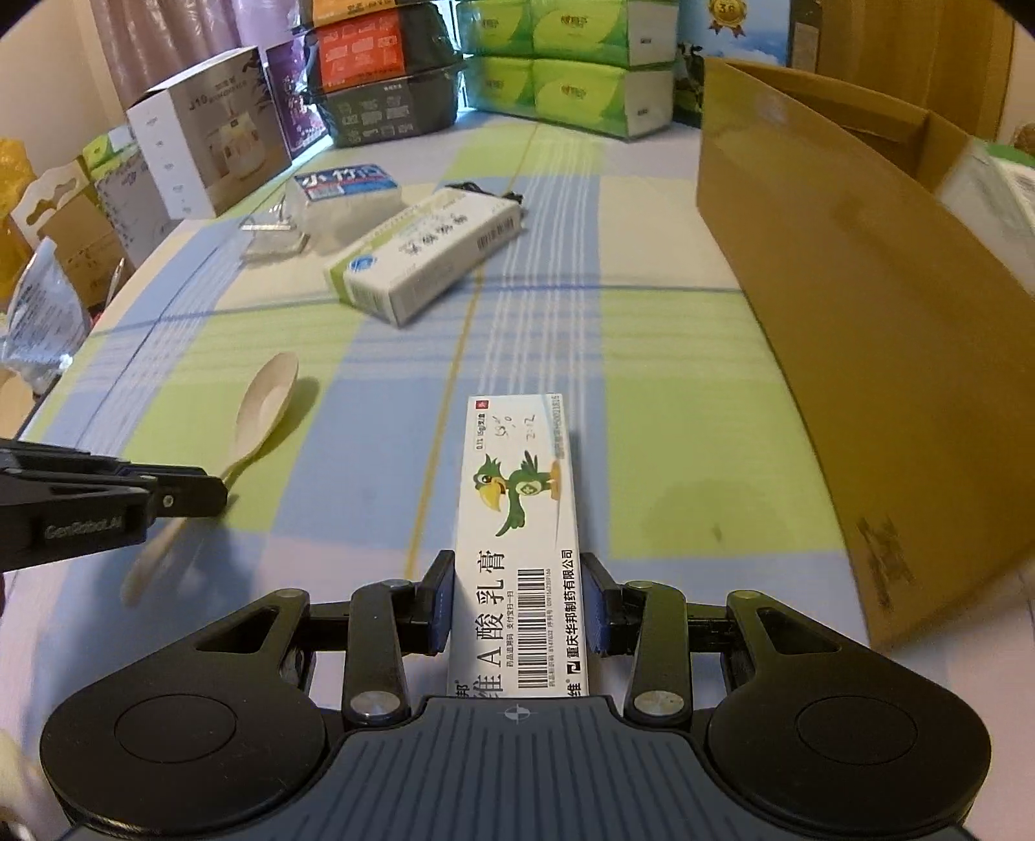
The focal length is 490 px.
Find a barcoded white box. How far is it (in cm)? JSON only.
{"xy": [519, 632], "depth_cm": 11.7}
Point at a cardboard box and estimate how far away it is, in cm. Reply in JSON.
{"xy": [900, 334], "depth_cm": 11.8}
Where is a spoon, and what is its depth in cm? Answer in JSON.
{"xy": [267, 398], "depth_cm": 23.4}
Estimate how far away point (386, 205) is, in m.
0.342
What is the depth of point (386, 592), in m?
0.092
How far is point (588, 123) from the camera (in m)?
0.434
